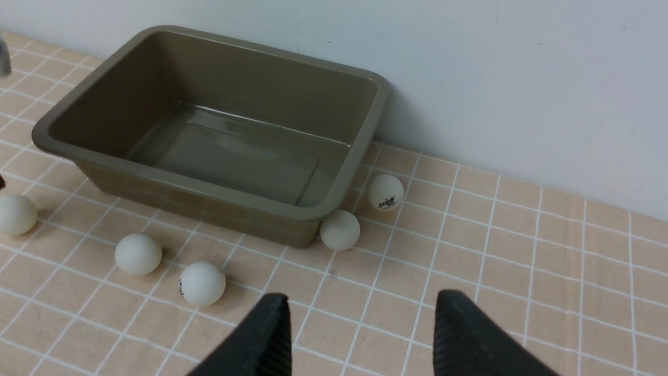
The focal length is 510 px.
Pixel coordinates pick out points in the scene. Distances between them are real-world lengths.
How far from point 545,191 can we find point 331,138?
0.256m

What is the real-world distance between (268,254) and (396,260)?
128 millimetres

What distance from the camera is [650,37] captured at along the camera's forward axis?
0.443 metres

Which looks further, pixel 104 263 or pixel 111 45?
pixel 111 45

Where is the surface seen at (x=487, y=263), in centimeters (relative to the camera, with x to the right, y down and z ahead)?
(15.4, 7.6, 51.3)

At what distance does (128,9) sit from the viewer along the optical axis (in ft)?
2.146

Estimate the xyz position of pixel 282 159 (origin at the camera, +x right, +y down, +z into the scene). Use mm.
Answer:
(-60, -34, 604)

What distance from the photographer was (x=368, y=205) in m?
0.562

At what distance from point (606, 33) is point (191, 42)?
1.436 feet

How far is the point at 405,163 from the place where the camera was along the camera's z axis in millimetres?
609

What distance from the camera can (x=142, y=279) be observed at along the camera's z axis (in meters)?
0.490

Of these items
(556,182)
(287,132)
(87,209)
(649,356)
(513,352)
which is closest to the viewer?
(513,352)

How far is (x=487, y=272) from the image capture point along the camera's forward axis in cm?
50.5

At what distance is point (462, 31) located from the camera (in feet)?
1.657

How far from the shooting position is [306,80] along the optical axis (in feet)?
1.945

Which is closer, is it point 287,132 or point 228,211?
point 228,211

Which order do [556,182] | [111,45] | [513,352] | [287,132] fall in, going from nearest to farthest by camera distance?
[513,352]
[556,182]
[287,132]
[111,45]

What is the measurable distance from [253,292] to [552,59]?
35.9 centimetres

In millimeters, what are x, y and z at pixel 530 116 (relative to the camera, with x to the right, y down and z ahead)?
(207, -76, 539)

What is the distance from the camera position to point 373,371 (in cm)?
43.3

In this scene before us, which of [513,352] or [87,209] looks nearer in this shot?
[513,352]

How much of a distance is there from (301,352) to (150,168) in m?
0.209

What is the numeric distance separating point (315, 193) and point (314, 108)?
110 mm
